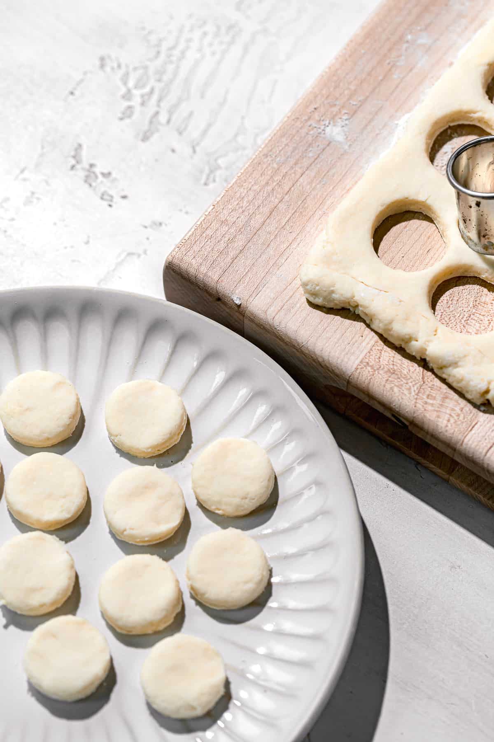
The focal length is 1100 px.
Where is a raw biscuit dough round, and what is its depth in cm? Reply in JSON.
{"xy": [66, 658], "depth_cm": 50.8}
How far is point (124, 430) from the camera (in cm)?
56.5
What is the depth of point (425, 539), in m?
0.588
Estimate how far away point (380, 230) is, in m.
0.619
